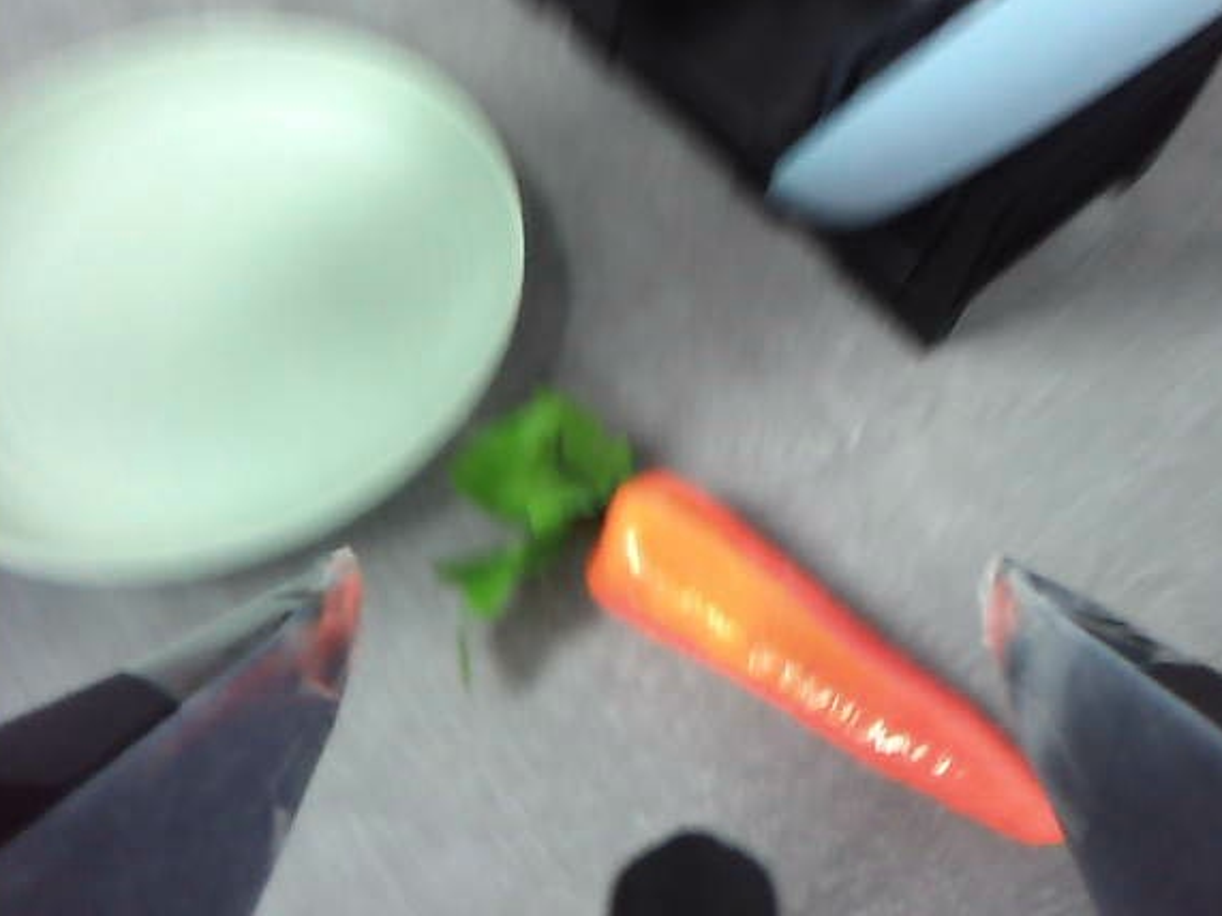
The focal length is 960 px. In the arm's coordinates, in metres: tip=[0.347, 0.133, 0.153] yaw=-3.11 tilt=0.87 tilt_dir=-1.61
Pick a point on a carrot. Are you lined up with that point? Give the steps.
Carrot: at (677, 563)
Going straight down, the gripper lands at: (627, 748)
Error right in the picture ≈ 0.009 m
Error up in the picture ≈ 0.038 m
Picture right, in the arm's axes = (cos(yaw), sin(yaw)) = (cos(-3.11), sin(-3.11)) = (-1.000, -0.032)
Picture up, in the arm's axes = (-sin(yaw), cos(yaw)) = (0.032, -1.000)
Move = error right × picture right + error up × picture up = 0.009 × (-1.000, -0.032) + 0.038 × (0.032, -1.000) = (-0.008, -0.038) m
New position = tip + move = (0.347, 0.133) + (-0.008, -0.038) = (0.339, 0.095) m
Distance to move = √((-0.008)² + (-0.038)²) = 0.039 m
Lined up (within 0.02 m)? 0.039 ≥ 0.02, so no
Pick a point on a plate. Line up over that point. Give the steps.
Plate: at (255, 221)
Going straight down, the gripper lands at: (627, 748)
Error right in the picture ≈ -0.133 m
Error up in the picture ≈ 0.169 m
Picture right, in the arm's axes = (cos(yaw), sin(yaw)) = (cos(-3.11), sin(-3.11)) = (-1.000, -0.032)
Picture up, in the arm's axes = (-sin(yaw), cos(yaw)) = (0.032, -1.000)
Move = error right × picture right + error up × picture up = -0.133 × (-1.000, -0.032) + 0.169 × (0.032, -1.000) = (0.138, -0.165) m
New position = tip + move = (0.347, 0.133) + (0.138, -0.165) = (0.485, -0.032) m
Distance to move = √(0.138² + (-0.165)²) = 0.215 m
Lined up before the move (within 0.02 m)? 0.215 ≥ 0.02, so no
